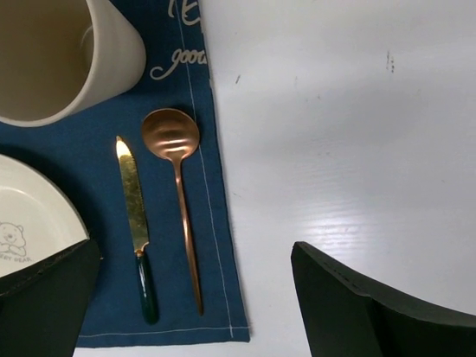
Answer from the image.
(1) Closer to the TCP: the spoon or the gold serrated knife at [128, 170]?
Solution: the spoon
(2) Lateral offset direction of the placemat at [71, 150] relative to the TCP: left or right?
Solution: left
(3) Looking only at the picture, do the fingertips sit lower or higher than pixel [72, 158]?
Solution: lower
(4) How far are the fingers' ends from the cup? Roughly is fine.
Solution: about 17 cm
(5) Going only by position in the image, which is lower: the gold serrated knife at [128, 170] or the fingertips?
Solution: the fingertips
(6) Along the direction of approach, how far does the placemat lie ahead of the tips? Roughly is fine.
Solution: about 16 cm
